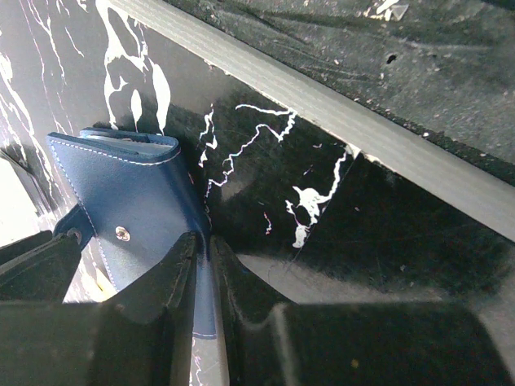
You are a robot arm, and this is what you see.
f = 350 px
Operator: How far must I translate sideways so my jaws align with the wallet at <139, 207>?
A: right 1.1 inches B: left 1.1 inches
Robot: B
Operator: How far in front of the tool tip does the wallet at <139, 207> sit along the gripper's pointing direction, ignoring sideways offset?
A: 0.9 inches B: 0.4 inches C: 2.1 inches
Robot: B
